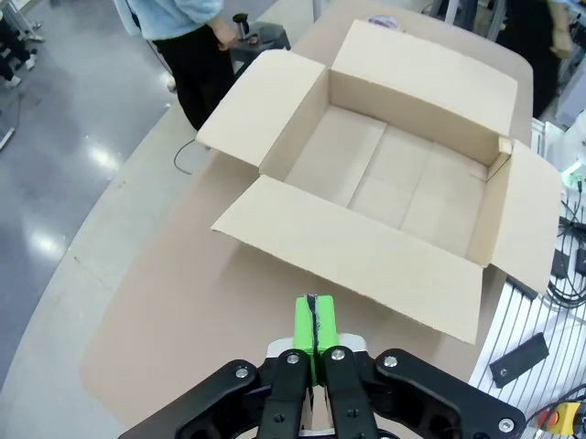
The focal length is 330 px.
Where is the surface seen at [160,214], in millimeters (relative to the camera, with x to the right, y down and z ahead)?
(-661, -46, 1584)

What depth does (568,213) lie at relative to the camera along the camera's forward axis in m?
0.654

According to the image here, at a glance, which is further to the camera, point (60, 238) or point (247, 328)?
point (60, 238)

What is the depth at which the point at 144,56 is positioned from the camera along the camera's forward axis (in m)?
2.124

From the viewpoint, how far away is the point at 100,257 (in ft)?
5.002

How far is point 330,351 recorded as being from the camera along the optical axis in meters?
0.103

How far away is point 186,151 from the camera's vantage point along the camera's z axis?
1.717 m

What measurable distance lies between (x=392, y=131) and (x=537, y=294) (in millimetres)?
488

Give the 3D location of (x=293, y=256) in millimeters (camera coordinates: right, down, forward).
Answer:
(2, 39, 391)

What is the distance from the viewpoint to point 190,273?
53.3 centimetres

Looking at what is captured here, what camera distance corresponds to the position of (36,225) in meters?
1.651

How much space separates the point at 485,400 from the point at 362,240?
1.171 ft

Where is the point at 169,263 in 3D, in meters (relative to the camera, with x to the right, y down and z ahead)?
(-0.210, 0.069, 0.543)

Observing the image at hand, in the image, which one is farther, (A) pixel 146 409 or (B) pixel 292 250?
(A) pixel 146 409

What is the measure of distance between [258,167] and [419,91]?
0.314m

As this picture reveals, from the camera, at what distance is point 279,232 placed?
0.411 metres

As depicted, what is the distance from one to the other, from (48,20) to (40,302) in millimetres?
3841

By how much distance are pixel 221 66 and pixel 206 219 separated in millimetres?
826

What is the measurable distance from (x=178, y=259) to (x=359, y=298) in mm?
308

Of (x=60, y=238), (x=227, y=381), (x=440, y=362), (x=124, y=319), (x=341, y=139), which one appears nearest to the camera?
(x=227, y=381)

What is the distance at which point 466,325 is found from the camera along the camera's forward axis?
357 mm

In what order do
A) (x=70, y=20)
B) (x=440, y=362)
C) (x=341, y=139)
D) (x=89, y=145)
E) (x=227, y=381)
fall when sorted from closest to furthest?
(x=227, y=381), (x=440, y=362), (x=341, y=139), (x=89, y=145), (x=70, y=20)

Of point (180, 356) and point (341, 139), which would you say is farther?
point (341, 139)
